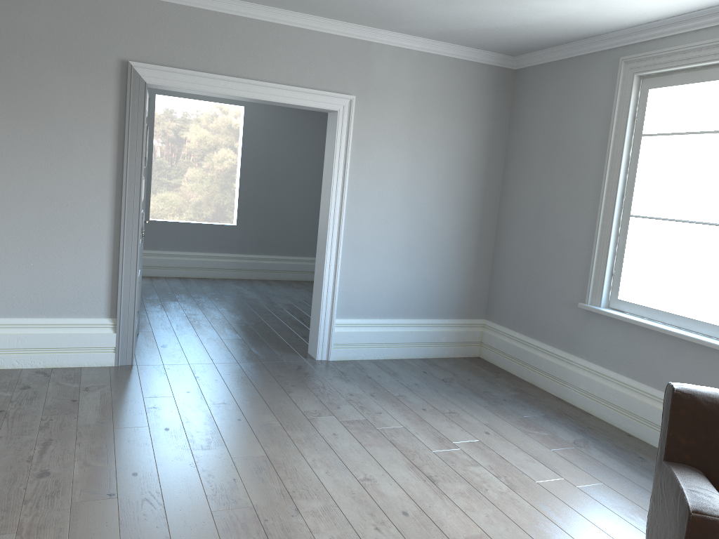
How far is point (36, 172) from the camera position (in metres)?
4.26

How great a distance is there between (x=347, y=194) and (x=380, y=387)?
1598 millimetres

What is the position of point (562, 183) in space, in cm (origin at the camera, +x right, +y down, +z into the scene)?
(162, -66, 498)

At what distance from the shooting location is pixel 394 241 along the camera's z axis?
539cm

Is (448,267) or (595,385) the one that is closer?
(595,385)

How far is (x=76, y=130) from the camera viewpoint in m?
4.31

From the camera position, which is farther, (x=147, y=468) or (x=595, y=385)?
(x=595, y=385)

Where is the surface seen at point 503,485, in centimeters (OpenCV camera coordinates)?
(76, 116, 328)

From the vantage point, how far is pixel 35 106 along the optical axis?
13.8 ft

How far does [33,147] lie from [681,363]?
4479 millimetres

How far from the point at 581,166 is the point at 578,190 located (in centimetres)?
18

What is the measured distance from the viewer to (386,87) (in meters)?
5.14

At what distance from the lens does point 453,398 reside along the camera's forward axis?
4.59 metres

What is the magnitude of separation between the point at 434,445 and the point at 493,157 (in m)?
2.92

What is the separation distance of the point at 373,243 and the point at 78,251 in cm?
229

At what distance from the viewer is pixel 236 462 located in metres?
3.25

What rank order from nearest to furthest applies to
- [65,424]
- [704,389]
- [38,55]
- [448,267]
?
1. [704,389]
2. [65,424]
3. [38,55]
4. [448,267]

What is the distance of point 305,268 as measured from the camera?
9.34 meters

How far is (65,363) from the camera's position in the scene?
448cm

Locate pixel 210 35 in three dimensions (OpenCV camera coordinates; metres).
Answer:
(-1.09, -1.68, 4.55)

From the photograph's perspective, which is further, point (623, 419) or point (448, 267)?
point (448, 267)

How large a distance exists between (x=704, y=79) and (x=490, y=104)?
196 cm

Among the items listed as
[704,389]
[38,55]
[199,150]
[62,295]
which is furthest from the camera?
[199,150]
